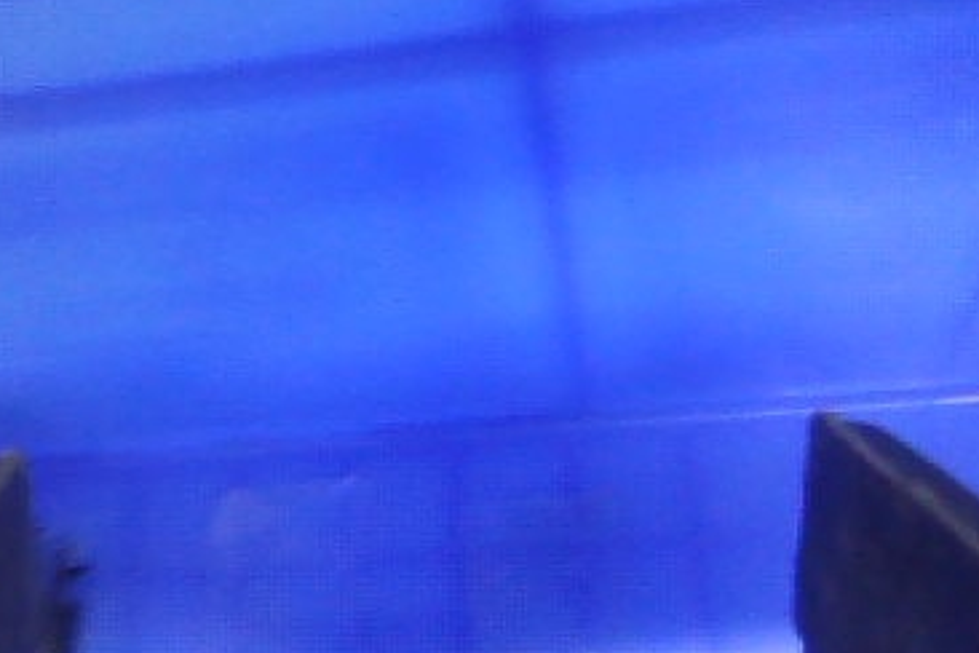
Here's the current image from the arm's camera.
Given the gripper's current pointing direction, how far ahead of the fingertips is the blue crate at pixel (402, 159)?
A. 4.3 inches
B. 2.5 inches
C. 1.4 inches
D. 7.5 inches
B
